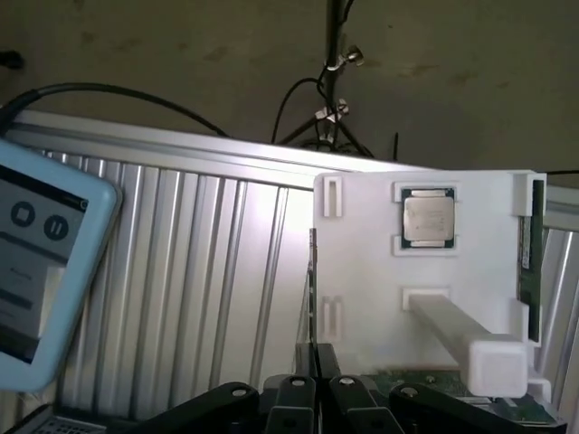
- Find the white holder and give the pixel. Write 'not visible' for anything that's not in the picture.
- column 363, row 271
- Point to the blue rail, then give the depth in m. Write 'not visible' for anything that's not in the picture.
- not visible
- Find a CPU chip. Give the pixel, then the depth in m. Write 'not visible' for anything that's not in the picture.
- column 427, row 218, 0.31 m
